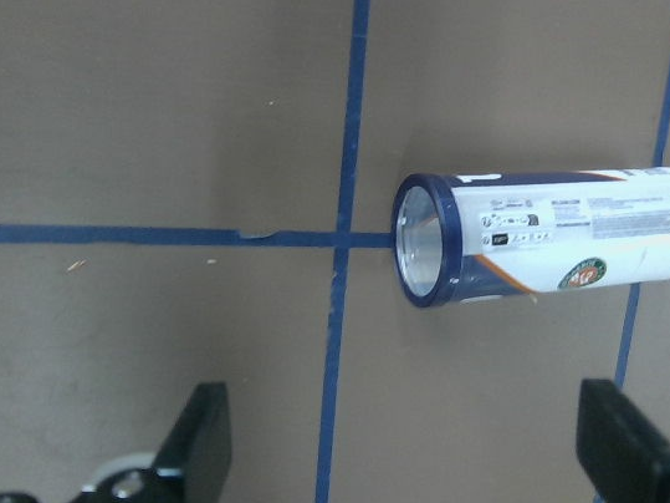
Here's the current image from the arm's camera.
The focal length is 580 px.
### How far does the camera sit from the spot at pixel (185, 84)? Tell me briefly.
The camera sees the spot at pixel (185, 84) at a depth of 12.7 inches.

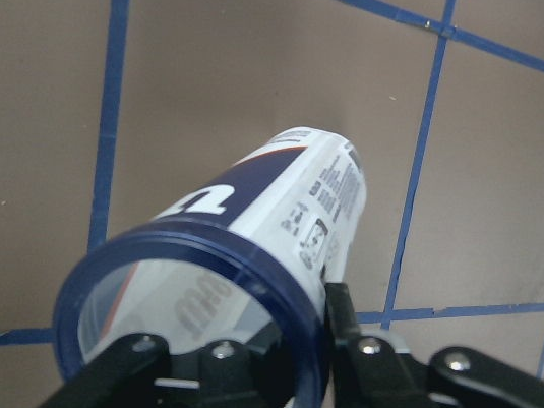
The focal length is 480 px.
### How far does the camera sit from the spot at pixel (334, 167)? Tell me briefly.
The camera sees the spot at pixel (334, 167) at a depth of 8.7 inches.

